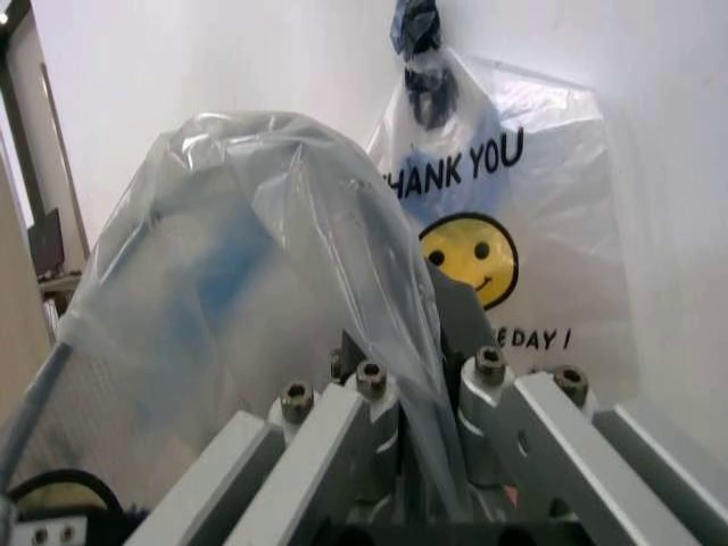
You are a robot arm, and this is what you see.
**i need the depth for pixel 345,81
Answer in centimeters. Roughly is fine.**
45 centimeters

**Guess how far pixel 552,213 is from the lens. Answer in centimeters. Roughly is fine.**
34 centimeters

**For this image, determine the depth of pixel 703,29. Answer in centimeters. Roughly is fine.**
29 centimeters

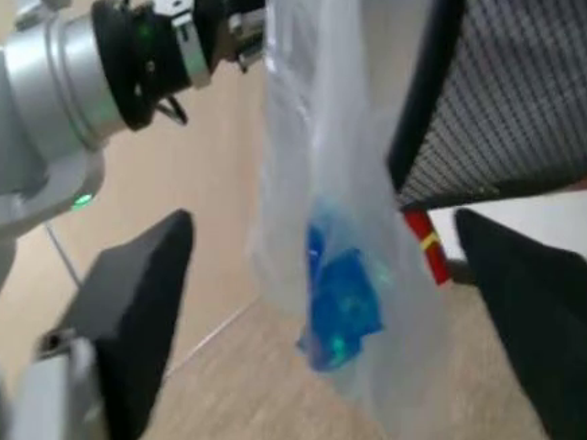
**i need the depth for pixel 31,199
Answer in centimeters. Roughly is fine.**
27 centimeters

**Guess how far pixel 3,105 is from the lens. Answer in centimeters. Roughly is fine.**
26 centimeters

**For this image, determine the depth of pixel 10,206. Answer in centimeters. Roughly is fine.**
27 centimeters

